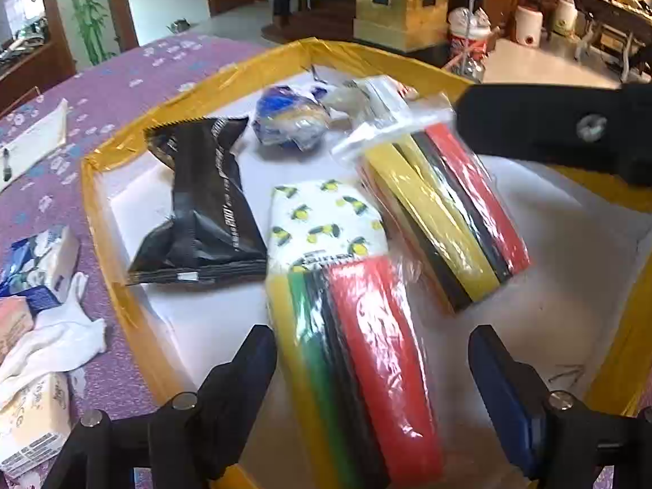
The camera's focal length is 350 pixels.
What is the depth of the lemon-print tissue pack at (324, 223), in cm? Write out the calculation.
True size ≈ 5.2 cm
Edge pixels: (268, 231), (380, 216)
Size in the image = √((380 - 268)² + (231 - 216)²) = 113 px
Depth = focal length × true size / size in the image = 350 × 5.2 / 113 = 16.1 cm
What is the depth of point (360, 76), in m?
0.273
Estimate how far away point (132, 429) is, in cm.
6.0
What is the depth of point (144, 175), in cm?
22.7
